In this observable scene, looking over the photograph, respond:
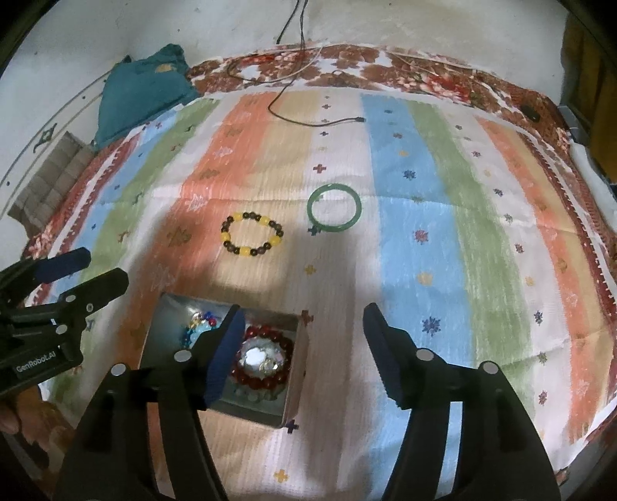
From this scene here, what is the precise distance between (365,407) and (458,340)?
126mm

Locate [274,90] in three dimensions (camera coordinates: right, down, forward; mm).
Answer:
(-91, -448, 540)

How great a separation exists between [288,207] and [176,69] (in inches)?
34.64

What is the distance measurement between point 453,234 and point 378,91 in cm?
48.3

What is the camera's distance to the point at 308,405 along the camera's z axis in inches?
7.61

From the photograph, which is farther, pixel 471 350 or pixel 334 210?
pixel 334 210

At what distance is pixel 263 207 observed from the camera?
1.070 ft

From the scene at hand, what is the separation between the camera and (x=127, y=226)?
0.330 meters

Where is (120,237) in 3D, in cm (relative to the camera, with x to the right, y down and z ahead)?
(-32.6, -2.5, 31.9)

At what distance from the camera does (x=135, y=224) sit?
0.329 m

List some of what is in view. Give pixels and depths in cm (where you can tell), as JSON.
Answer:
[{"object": "green bangle", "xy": [334, 210]}, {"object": "blue multicoloured bead bracelet", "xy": [199, 324]}, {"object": "black cable", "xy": [317, 125]}, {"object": "teal cushion", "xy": [143, 93], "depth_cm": 53.2}, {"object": "metal tray", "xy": [162, 320], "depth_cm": 19.3}, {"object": "dark red bead bracelet", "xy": [266, 358]}]

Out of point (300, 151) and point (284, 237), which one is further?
point (300, 151)

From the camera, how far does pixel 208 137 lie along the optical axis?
1.439 ft

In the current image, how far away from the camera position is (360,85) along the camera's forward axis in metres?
0.546

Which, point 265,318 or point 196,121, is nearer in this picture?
point 265,318

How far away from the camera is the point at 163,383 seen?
0.060m

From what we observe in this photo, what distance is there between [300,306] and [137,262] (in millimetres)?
251

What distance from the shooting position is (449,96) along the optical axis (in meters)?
0.523
